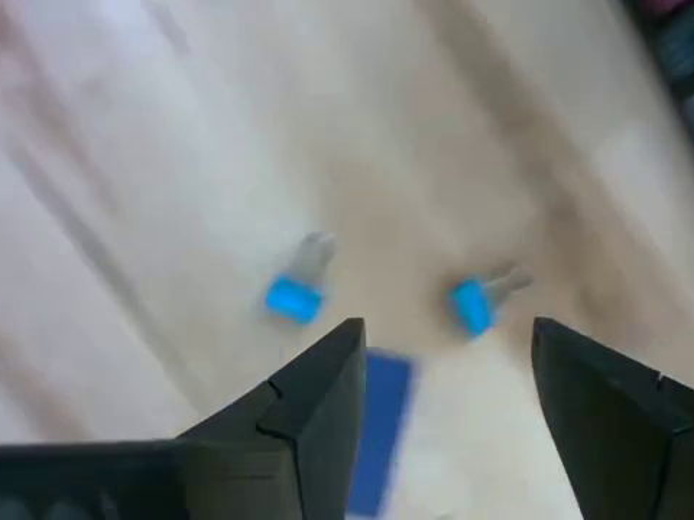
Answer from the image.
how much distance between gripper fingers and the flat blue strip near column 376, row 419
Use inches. 2.1 inches
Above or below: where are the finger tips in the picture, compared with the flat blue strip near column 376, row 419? above
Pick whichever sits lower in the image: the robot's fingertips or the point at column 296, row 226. the robot's fingertips
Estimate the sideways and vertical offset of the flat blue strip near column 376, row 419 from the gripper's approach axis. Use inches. left 0.9 inches; down 1.7 inches
